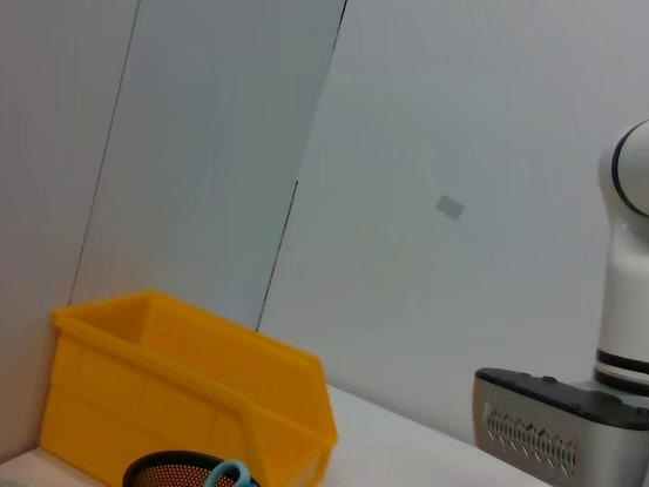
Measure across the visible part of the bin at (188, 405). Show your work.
Actual size ~ 23.0 cm
Edge pixels: (48, 389), (326, 389)
Apparent size = 326 - 48 = 278 px
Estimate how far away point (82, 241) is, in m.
0.572
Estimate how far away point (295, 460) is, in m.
0.613
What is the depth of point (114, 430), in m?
0.553
